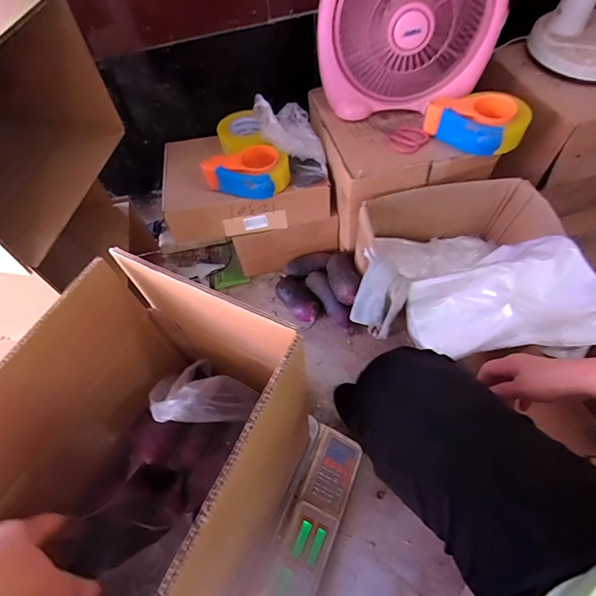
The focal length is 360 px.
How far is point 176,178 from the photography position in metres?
0.79

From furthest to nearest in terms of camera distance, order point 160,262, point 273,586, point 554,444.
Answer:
point 160,262, point 273,586, point 554,444

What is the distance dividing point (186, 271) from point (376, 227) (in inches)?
19.72

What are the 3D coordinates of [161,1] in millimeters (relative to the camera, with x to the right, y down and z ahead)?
(-301, -652, 790)

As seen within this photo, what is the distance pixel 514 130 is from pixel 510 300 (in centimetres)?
29.8

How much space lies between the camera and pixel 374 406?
0.40m

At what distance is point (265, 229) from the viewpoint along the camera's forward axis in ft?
2.62

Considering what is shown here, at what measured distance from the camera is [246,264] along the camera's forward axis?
86.5 cm

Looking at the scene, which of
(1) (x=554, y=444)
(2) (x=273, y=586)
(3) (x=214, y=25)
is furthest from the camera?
(3) (x=214, y=25)

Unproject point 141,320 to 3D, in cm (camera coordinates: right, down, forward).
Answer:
(-17.6, 2.5, 40.4)

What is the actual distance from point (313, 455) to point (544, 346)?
420mm

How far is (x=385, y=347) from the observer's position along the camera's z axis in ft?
2.64

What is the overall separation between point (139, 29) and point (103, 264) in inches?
32.83

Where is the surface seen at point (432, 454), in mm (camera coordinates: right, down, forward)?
(141, 164, 376)

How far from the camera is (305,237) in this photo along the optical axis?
0.85 metres

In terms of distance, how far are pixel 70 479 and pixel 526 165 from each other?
1006 mm

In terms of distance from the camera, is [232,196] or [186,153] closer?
[232,196]

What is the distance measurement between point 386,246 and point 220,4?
619 millimetres

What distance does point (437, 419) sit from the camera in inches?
14.86

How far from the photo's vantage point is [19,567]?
214mm

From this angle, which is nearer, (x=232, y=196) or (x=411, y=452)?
(x=411, y=452)

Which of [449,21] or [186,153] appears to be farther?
[186,153]

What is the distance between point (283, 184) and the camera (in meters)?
0.74
